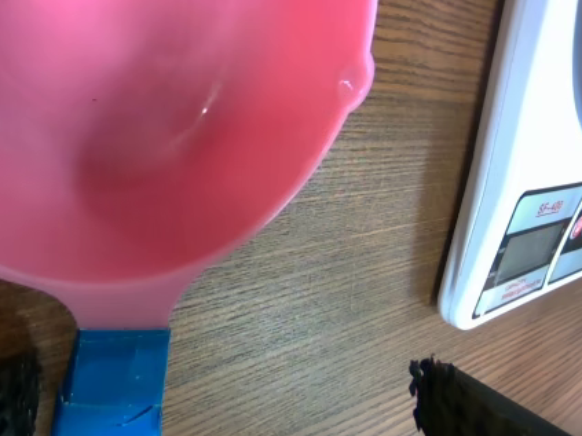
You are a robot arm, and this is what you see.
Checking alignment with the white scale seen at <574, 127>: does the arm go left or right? right
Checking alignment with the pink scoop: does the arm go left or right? left
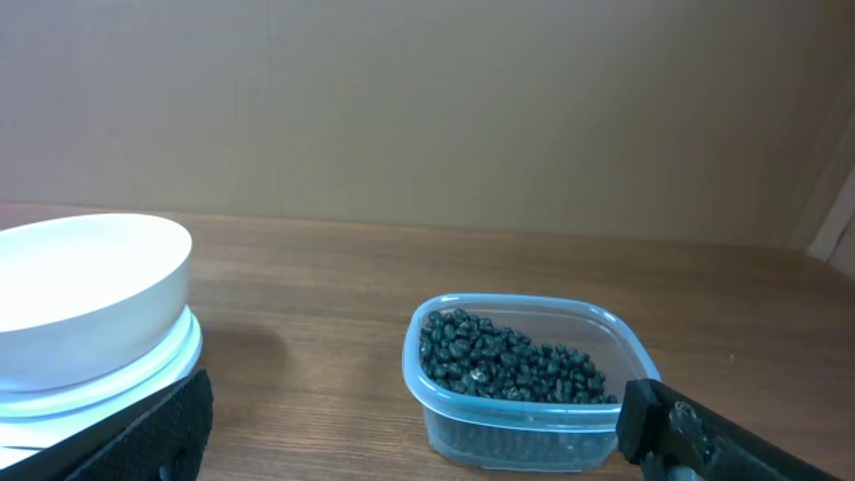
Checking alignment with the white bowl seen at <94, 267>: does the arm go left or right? left
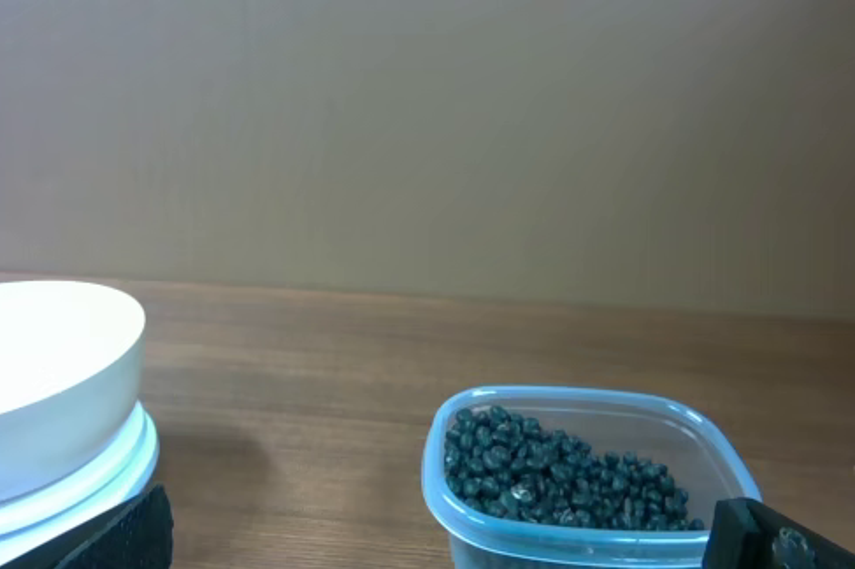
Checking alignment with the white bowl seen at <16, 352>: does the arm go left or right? left
